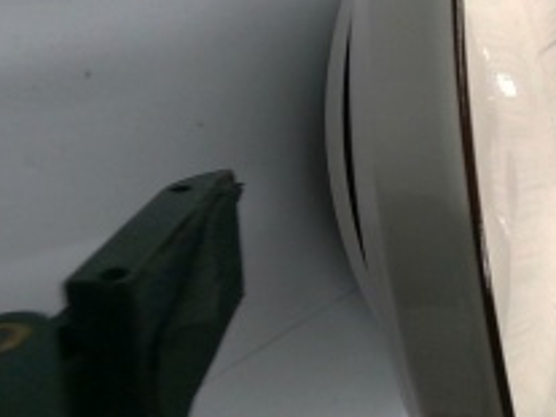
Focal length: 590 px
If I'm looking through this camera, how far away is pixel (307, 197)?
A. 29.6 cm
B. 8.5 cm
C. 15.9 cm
C.
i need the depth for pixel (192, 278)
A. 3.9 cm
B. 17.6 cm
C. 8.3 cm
C.
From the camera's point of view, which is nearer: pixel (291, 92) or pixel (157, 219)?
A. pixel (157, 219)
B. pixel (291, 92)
A.
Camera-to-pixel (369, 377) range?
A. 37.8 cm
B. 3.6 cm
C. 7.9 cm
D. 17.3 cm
D.
